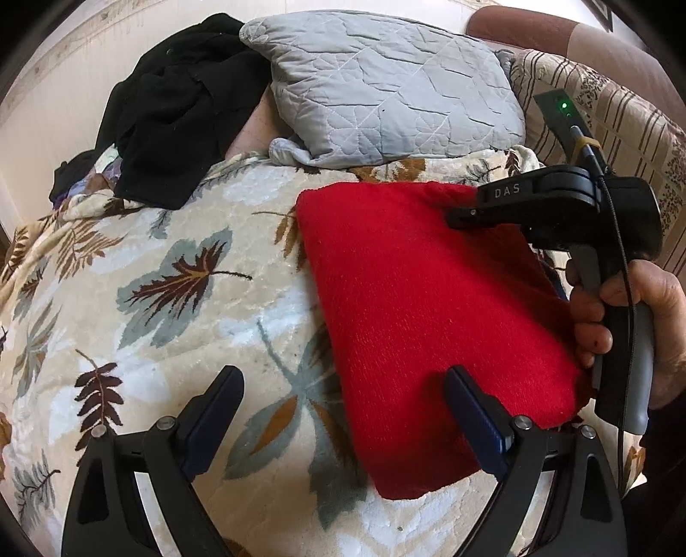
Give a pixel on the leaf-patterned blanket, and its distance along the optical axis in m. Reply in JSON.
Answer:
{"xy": [180, 274], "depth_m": 0.232}

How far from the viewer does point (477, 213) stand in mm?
163

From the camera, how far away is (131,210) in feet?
0.991

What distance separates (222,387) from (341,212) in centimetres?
17.2

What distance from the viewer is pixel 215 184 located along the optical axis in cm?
33.5

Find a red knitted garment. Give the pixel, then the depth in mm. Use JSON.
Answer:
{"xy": [433, 326], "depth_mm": 134}

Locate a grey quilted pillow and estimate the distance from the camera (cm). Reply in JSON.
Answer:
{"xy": [386, 90], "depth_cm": 30.9}

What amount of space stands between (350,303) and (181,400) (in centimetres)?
14.1

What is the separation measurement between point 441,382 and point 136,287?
0.290 meters

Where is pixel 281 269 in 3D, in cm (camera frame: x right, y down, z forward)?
(-5.6, -2.4, 23.9)

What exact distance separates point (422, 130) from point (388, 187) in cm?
19.7

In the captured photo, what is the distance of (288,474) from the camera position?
0.133 metres

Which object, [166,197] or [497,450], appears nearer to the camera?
[497,450]

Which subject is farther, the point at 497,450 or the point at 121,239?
the point at 121,239

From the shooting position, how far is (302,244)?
262mm

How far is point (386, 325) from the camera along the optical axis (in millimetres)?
141

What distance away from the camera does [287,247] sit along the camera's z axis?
0.259 meters

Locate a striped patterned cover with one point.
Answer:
(609, 116)

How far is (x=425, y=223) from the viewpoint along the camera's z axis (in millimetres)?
198

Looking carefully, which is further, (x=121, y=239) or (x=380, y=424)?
(x=121, y=239)

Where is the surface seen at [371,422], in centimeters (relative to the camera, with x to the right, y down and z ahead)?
(1.4, 6.0, 11.5)
